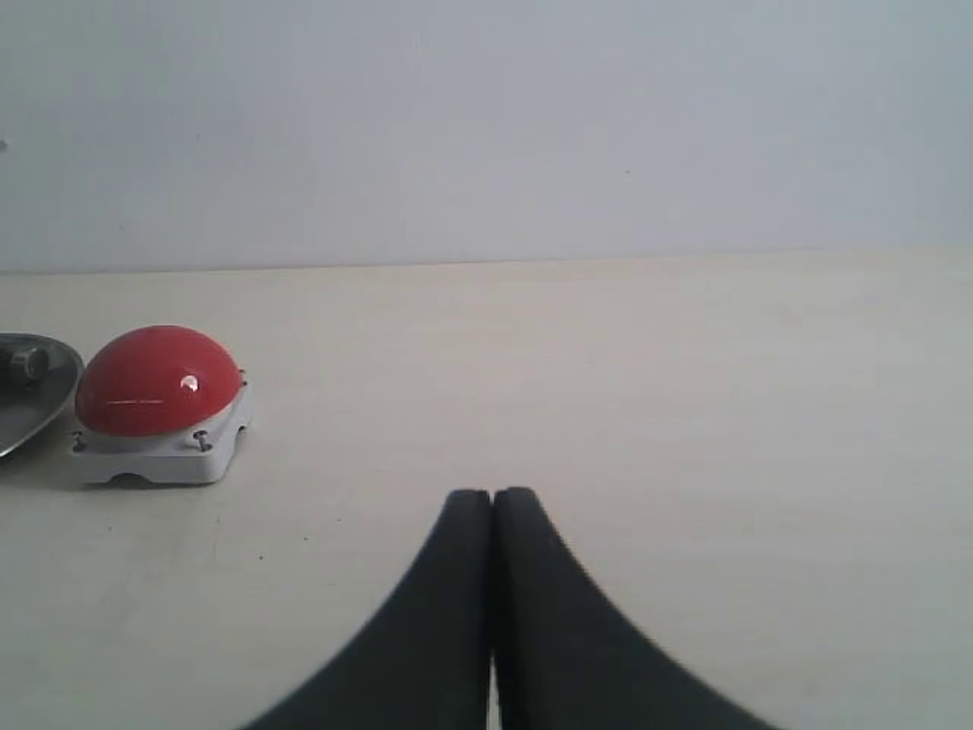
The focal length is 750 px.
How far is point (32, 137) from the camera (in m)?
0.61
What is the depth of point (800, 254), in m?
0.68
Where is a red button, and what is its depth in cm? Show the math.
Position in the image: (160, 379)
Edge pixels: (158, 326), (158, 434)
Apparent size = 434 - 326 = 108 px
Physical size ~ 6.0 cm
Distance = focal length * physical size / apparent size = 750 * 6.0 / 108 = 41.7 cm
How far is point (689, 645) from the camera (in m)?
0.32
